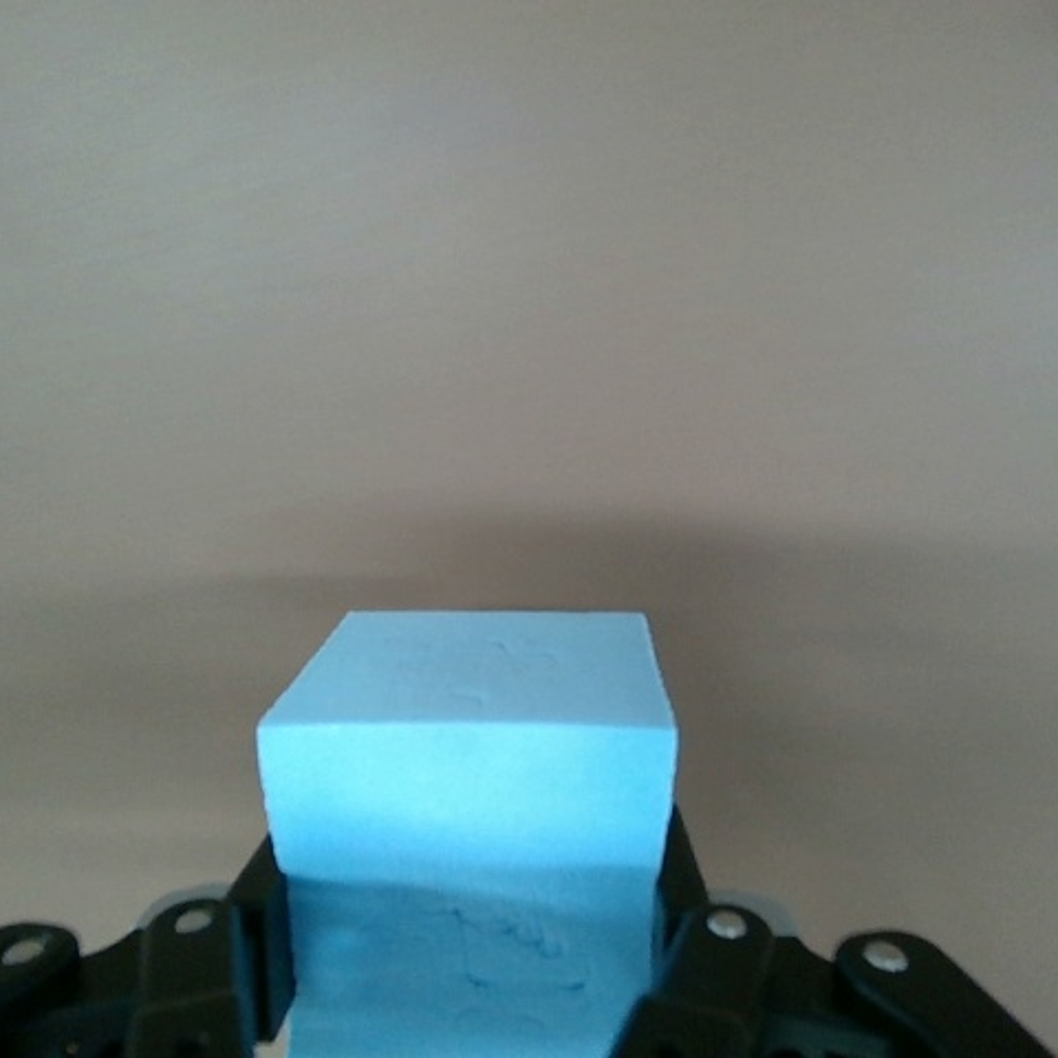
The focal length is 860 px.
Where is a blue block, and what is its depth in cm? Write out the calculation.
Location: (468, 770)
Edges: (272, 835), (664, 835)
Size in pixels = 664 - 272 = 392 px
True size ≈ 5.6 cm
Distance = focal length · true size / size in pixels = 860 · 5.6 / 392 = 12.3 cm
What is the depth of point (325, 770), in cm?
11.9
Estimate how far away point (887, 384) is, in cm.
23.9
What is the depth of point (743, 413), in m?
0.238
